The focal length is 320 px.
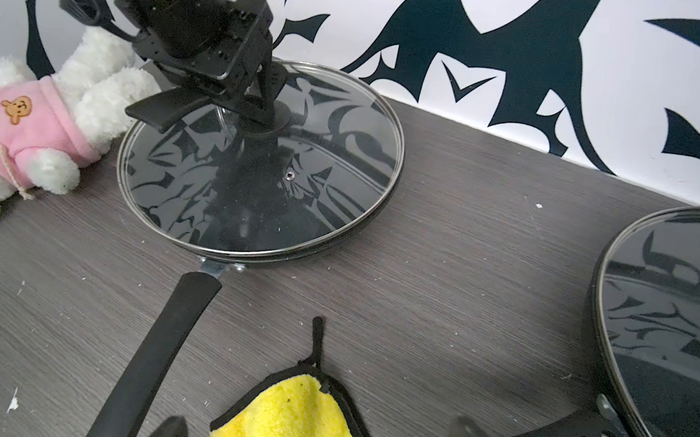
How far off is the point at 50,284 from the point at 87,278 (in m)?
0.041

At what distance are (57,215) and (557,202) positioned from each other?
0.662m

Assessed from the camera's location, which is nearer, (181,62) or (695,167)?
(181,62)

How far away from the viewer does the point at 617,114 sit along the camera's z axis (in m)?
0.475

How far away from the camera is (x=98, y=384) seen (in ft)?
0.930

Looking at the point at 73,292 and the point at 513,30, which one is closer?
the point at 73,292

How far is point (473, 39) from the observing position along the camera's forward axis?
1.661 ft

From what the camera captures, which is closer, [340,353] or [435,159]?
[340,353]

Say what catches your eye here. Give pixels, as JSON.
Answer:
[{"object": "glass pot lid", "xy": [230, 195]}]

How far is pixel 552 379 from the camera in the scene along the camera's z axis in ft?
1.030

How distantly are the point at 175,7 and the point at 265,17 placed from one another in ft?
0.219

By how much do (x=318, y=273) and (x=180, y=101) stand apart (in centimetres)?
21.1

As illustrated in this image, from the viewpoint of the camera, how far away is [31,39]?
48.1 centimetres

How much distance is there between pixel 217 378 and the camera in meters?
0.295

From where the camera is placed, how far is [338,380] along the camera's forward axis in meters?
0.301

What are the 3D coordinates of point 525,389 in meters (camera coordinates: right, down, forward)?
(0.165, 0.152, 0.307)

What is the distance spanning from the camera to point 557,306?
0.360m

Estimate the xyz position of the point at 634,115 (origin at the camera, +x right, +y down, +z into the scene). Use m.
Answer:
(0.371, -0.123, 0.466)
